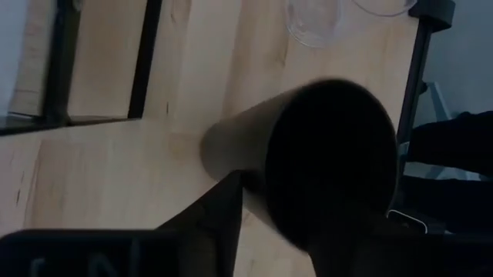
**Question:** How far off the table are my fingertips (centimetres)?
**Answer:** 12.2 cm

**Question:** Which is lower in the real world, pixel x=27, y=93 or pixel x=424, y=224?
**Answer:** Pixel x=27, y=93

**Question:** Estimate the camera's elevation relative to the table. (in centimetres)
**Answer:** 22.1 cm

